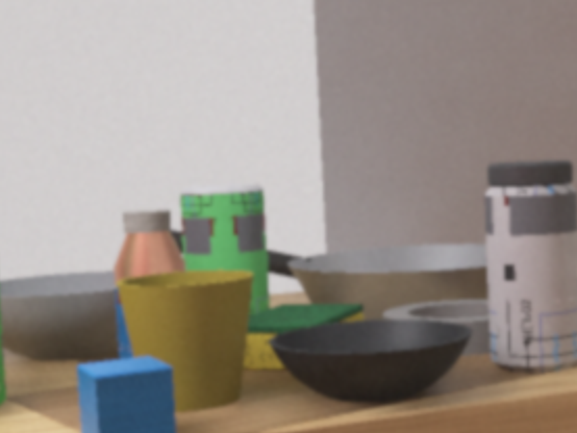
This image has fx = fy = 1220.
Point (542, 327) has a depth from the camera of seventy-six centimetres.
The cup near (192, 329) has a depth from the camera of seventy-one centimetres.
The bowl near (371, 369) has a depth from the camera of sixty-eight centimetres.
